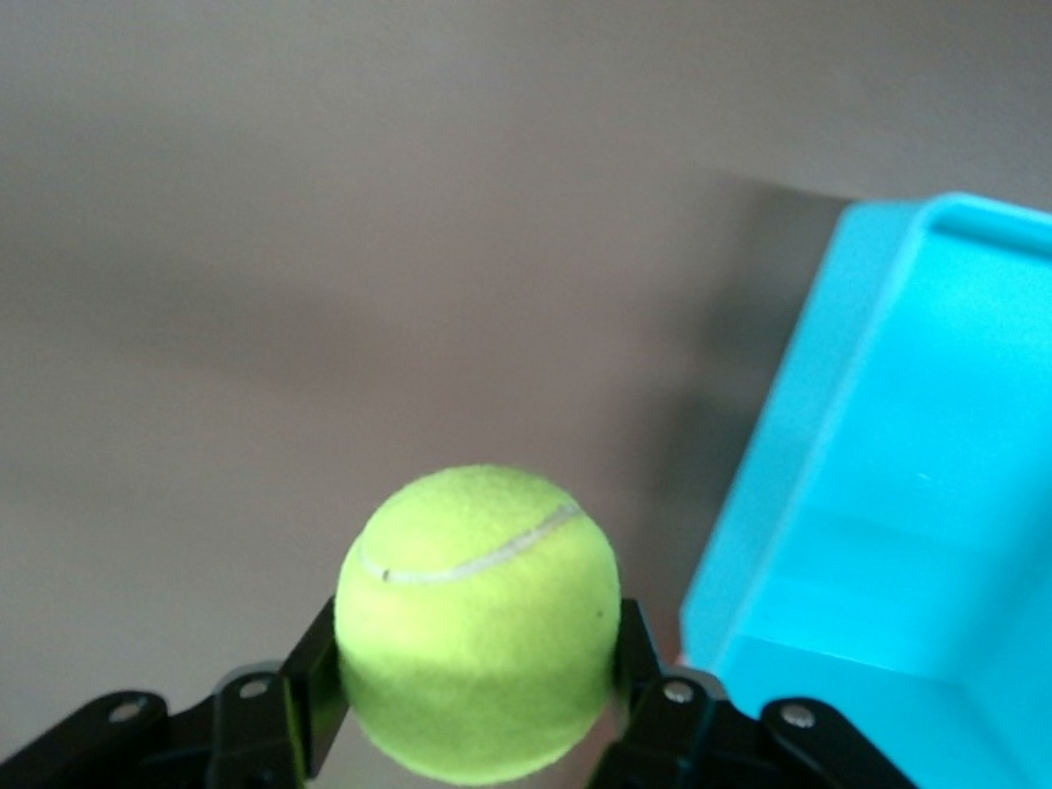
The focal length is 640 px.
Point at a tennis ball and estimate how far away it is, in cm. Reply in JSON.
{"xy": [480, 592], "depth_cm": 12.4}
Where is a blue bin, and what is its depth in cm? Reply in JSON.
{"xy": [875, 576], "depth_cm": 43.1}
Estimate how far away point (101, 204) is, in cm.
37.7
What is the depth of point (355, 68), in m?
0.343
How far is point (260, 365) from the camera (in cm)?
40.7
